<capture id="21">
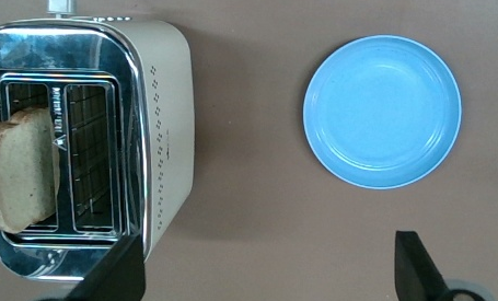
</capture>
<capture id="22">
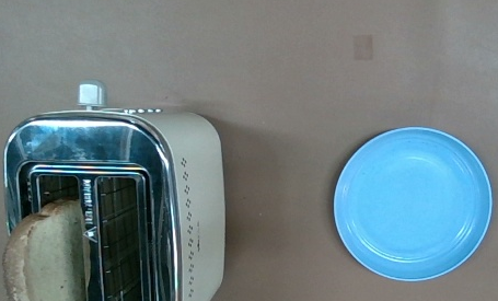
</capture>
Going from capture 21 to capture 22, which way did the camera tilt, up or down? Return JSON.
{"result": "up"}
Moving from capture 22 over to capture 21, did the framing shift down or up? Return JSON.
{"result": "down"}
